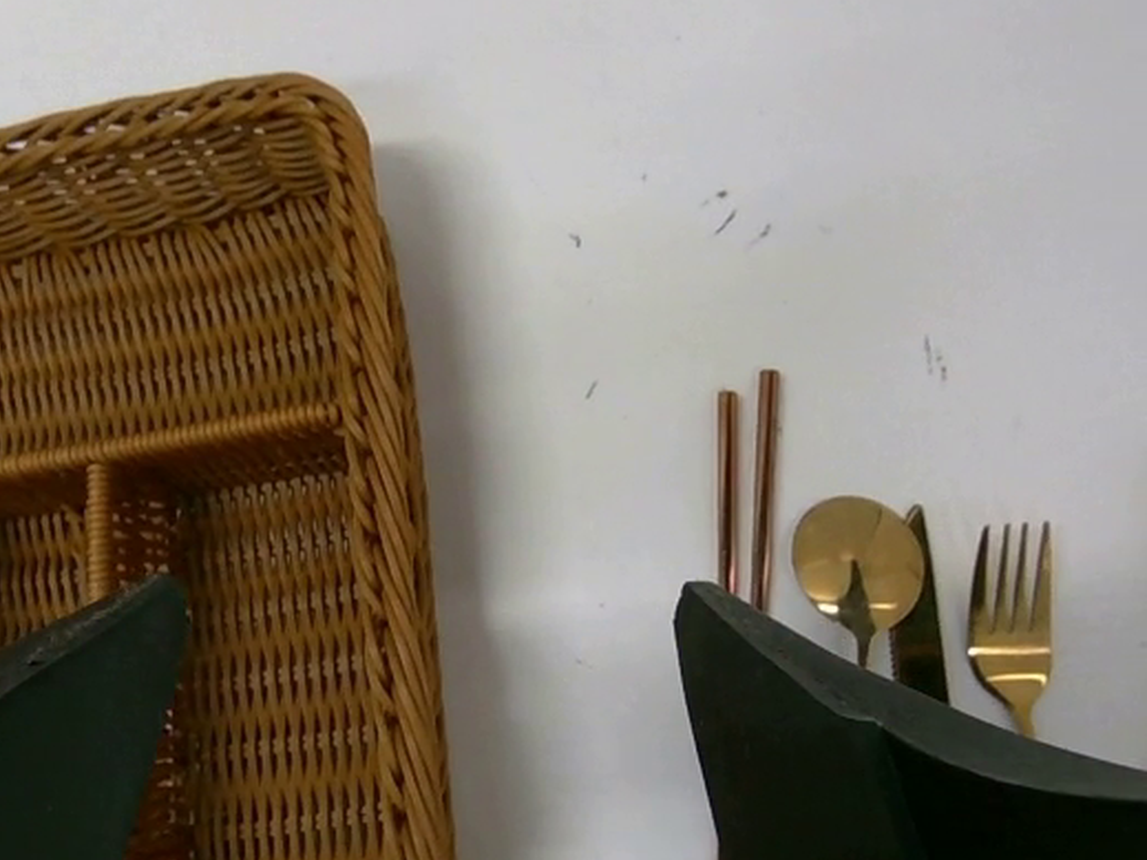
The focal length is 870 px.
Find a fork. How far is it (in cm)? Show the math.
Position in the image: (1011, 640)
Opposite edges: (969, 628), (1050, 628)
Apparent size = 1050 - 969 = 81 px
Real size ≈ 2.4 cm
Depth = focal length × real size / apparent size = 870 × 2.4 / 81 = 25.8 cm
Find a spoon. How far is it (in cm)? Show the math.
Position in the image: (860, 562)
Opposite edges: (816, 507), (901, 617)
Apparent size = √((901 - 816)² + (617 - 507)²) = 139 px
Real size ≈ 4.4 cm
Depth = focal length × real size / apparent size = 870 × 4.4 / 139 = 27.5 cm
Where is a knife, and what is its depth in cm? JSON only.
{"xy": [918, 659], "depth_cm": 27.7}
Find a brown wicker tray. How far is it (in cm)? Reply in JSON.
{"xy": [65, 357], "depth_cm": 35.5}
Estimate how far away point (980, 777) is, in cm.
6.7
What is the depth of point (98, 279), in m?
0.359
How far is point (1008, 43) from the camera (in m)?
0.312
